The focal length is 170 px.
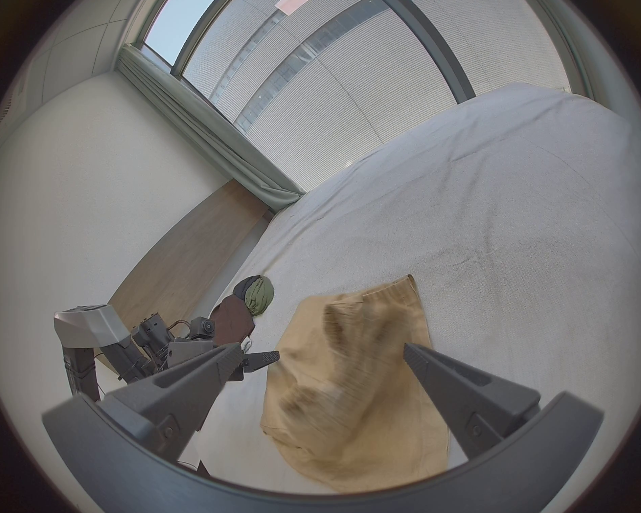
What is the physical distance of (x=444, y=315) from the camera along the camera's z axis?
0.173 metres

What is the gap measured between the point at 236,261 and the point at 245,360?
39.20 inches

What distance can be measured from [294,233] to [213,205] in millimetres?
759

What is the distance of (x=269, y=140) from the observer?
1083mm

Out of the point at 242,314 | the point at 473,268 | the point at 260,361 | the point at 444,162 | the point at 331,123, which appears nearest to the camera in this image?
the point at 473,268

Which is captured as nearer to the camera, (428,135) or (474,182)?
(474,182)

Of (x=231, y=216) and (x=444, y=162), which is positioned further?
(x=231, y=216)

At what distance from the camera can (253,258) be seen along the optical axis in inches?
36.68

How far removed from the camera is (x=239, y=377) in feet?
0.668

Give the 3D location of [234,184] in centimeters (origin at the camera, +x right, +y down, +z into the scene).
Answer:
(-68.2, -57.1, 125.2)

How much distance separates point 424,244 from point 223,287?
1061 mm

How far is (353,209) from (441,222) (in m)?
0.299

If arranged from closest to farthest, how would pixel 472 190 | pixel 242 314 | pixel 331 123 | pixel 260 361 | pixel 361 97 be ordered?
1. pixel 260 361
2. pixel 472 190
3. pixel 242 314
4. pixel 361 97
5. pixel 331 123

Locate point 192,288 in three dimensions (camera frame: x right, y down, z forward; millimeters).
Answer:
(-711, 177, 831)

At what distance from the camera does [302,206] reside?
1021mm

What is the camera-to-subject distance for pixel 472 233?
206 mm

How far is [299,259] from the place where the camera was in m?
0.546

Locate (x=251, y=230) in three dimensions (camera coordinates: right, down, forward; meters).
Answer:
(-0.512, -0.196, 1.252)

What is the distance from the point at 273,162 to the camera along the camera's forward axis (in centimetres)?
117.4

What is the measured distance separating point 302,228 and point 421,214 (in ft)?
1.549

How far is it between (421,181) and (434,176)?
1.32 inches

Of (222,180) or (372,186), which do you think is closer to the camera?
(372,186)

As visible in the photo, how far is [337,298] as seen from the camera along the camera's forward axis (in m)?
0.300
